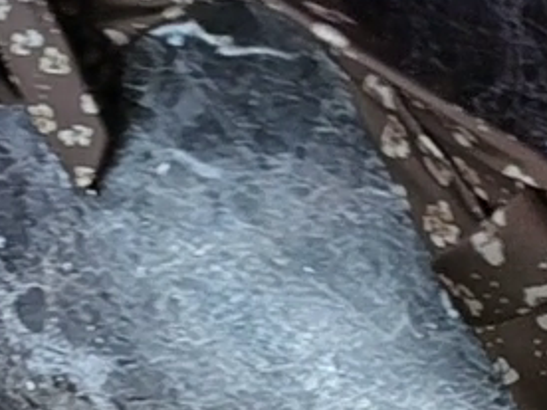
Input: Is the gap between the camera and the spot at pixel x=448, y=191 smaller than 30 centimetres? Yes or no?
Output: Yes.
Input: How far away does the spot at pixel x=240, y=50 sit from the point where this was shot? In cm, please. Don't use digits.
Output: Seventeen centimetres.
Input: From the spot at pixel x=278, y=359, how far is the spot at pixel x=448, y=191? In cm, please. Don't use digits.
Output: Six centimetres.
